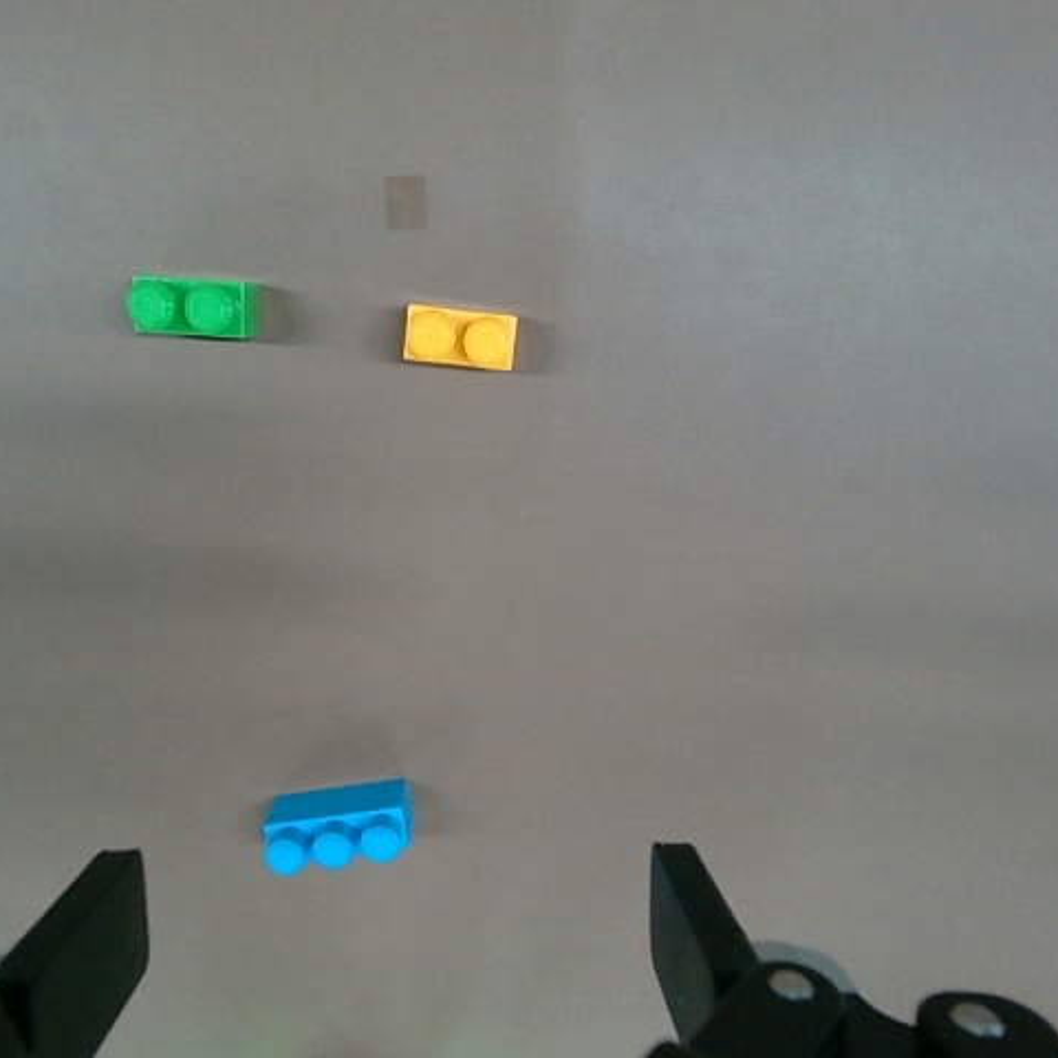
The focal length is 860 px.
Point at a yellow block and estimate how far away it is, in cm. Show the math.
Location: (441, 336)
Edges: (407, 331), (514, 344)
Apparent span = sqrt((514 - 407)**2 + (344 - 331)**2) = 108 px
True span ~ 6.0 cm
Distance = focal length * true span / apparent span = 860 * 6.0 / 108 = 47.8 cm
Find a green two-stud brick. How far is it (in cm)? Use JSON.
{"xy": [164, 303], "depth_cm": 46.9}
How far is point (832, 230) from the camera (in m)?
0.50
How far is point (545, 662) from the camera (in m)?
0.58
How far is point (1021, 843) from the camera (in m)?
0.61
